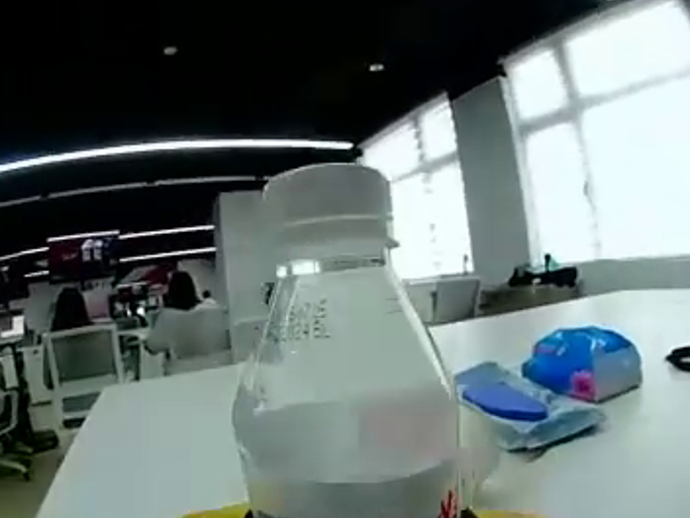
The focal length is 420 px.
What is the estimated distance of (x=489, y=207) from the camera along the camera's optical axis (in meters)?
3.646

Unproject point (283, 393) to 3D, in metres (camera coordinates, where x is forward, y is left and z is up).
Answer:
(0.088, 0.014, -0.030)

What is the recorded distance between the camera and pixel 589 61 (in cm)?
251.3

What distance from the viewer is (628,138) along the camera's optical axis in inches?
91.32

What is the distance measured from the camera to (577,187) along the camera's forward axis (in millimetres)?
2794

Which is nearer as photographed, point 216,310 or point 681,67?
point 681,67

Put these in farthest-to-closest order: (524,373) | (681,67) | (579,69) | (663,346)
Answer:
(579,69) → (681,67) → (663,346) → (524,373)

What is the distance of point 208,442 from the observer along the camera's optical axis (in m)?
0.437

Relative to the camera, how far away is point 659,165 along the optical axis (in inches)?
83.08

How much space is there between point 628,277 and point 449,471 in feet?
9.880

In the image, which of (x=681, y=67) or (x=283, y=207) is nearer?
(x=283, y=207)

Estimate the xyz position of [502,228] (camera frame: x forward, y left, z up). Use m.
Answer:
(3.505, -1.395, 0.297)

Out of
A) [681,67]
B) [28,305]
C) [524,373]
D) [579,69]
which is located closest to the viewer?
[524,373]

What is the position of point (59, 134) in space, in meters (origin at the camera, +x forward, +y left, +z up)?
(3.740, 3.225, 1.528)

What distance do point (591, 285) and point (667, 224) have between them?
798mm

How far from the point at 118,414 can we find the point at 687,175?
2.981m

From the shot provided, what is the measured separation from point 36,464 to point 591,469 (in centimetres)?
369.9

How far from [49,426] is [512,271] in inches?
177.79

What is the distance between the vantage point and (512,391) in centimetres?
42.6

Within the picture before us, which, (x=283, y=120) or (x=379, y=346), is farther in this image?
(x=283, y=120)

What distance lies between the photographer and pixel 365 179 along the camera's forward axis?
0.104 metres

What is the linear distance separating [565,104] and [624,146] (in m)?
0.650

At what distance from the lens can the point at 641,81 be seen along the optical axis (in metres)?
2.135
